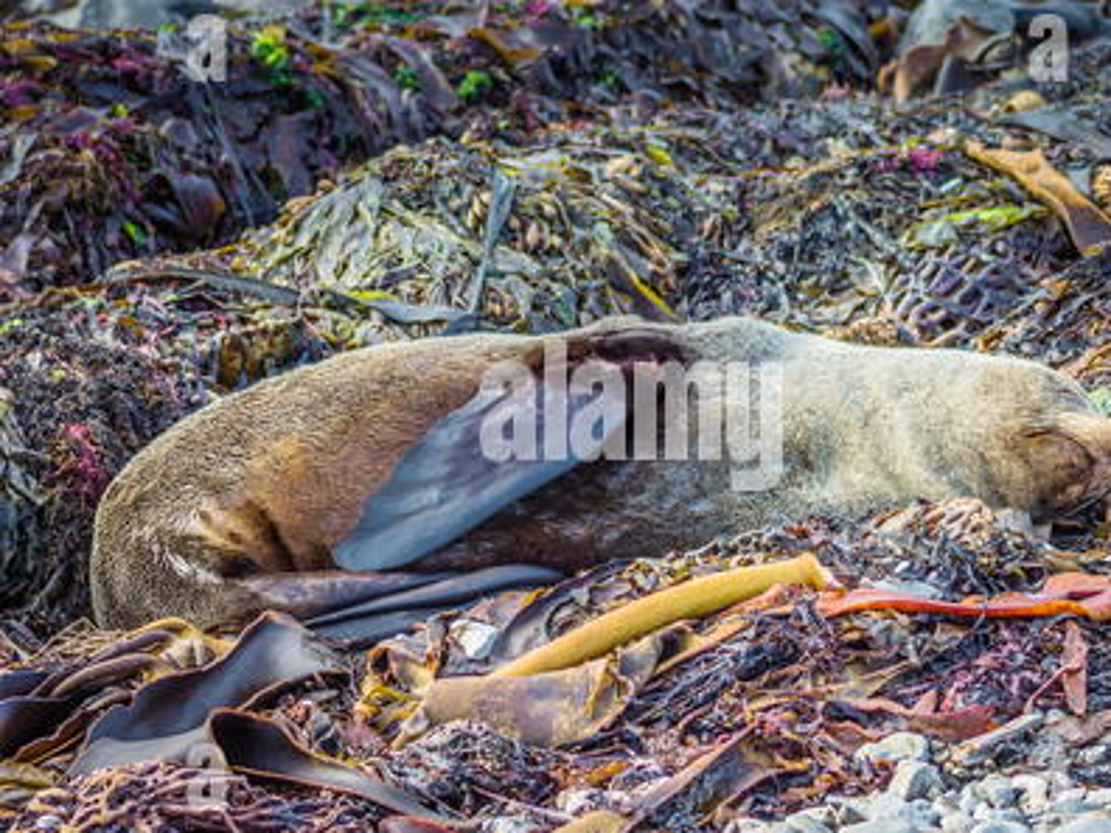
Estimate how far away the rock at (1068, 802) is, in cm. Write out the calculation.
Endpoints: (1049, 808), (1086, 797)
Actual span ≈ 6.4 cm
Span in pixels = √((1086 − 1049)² + (808 − 797)²) = 39 px
Focal length ≈ 1640 px
Distance = focal length × actual span / span in pixels = 1640 × 6.4 / 39 = 269.1 cm
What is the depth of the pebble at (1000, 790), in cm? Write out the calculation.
Endpoints: (977, 793), (1018, 793)
Actual span ≈ 7.0 cm
Span in pixels = 1018 − 977 = 41 px
Distance = focal length × actual span / span in pixels = 1640 × 7.0 / 41 = 280.0 cm
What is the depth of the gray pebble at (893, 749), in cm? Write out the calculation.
Endpoints: (855, 753), (930, 744)
Actual span ≈ 13.9 cm
Span in pixels = √((930 − 855)² + (753 − 744)²) = 76 px
Distance = focal length × actual span / span in pixels = 1640 × 13.9 / 76 = 299.9 cm
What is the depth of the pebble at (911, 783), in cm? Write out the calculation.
Endpoints: (888, 783), (943, 783)
Actual span ≈ 9.6 cm
Span in pixels = 943 − 888 = 55 px
Distance = focal length × actual span / span in pixels = 1640 × 9.6 / 55 = 286.3 cm
